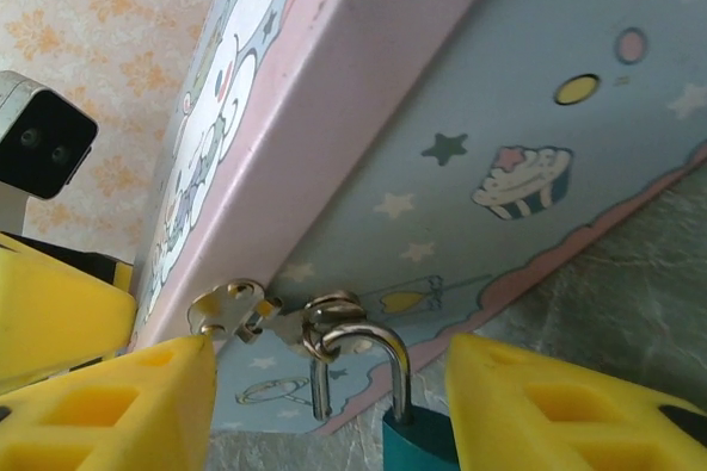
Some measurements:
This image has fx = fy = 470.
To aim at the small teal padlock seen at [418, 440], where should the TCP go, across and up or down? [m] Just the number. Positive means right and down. [0.018, 0.016]
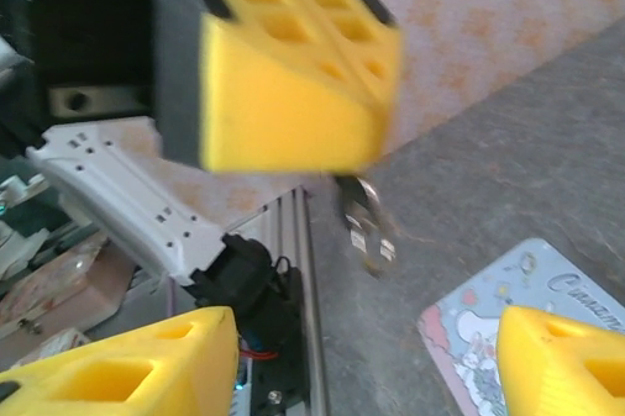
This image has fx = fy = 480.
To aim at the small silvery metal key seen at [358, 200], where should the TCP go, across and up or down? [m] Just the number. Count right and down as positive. [-0.002, -0.014]
